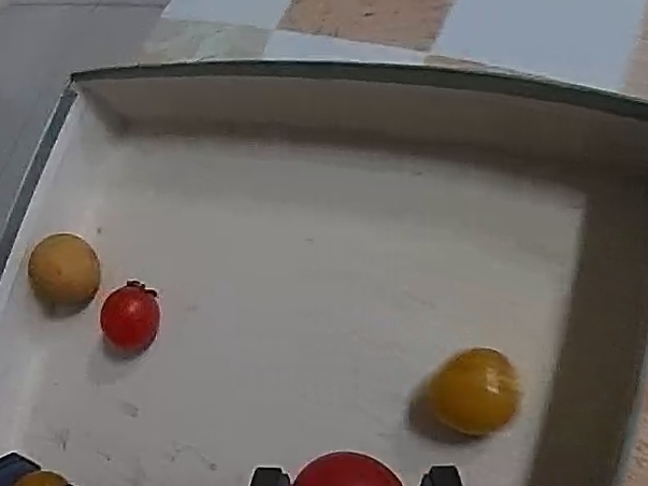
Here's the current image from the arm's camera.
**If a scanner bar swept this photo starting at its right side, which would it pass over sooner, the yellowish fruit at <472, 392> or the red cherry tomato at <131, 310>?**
the yellowish fruit

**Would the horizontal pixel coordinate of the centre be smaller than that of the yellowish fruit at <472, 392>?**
yes

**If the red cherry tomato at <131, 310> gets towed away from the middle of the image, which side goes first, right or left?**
left

